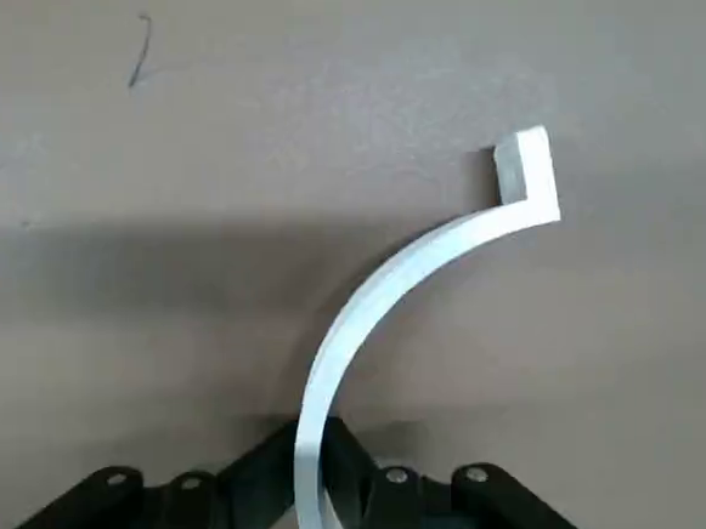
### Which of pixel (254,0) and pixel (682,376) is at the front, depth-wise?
pixel (254,0)

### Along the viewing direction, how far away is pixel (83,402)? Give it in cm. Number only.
14.6

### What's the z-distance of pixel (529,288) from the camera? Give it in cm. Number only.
14.9

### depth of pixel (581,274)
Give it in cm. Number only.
14.9

